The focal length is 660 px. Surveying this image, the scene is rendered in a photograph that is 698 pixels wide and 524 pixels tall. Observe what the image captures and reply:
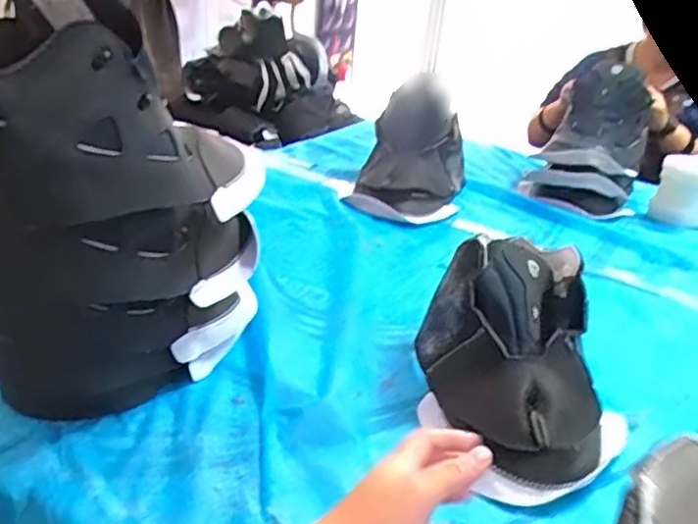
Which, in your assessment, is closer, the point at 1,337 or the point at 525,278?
the point at 1,337

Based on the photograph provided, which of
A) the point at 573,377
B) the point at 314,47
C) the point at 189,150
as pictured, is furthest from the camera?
the point at 314,47

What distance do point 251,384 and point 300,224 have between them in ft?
1.275

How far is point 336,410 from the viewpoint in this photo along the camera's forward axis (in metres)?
0.631

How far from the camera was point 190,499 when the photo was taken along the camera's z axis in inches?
21.15

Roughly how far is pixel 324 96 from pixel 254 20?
389 millimetres

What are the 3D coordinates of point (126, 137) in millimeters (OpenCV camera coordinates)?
(-165, -92, 490)

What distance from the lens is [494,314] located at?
64.2 centimetres

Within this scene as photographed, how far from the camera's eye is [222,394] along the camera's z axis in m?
0.653

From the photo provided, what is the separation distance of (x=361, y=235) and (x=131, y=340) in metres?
0.500

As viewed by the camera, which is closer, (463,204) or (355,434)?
(355,434)

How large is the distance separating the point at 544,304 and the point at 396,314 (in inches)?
8.02

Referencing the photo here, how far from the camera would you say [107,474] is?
1.809 feet

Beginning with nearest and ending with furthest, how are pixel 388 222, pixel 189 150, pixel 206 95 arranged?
pixel 189 150 < pixel 388 222 < pixel 206 95

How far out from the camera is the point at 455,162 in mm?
1206

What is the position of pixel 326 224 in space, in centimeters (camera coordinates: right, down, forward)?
(-3.5, -6.0, 105.0)

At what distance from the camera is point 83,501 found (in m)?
0.516

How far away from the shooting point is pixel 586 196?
1217 mm

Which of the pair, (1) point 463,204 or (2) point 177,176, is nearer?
(2) point 177,176

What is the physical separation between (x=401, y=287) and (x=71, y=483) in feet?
1.576

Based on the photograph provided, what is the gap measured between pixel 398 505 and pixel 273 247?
22.66 inches

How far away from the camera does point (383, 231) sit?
1.040 meters

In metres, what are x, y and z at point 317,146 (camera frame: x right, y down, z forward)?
(-0.070, -0.254, 1.457)
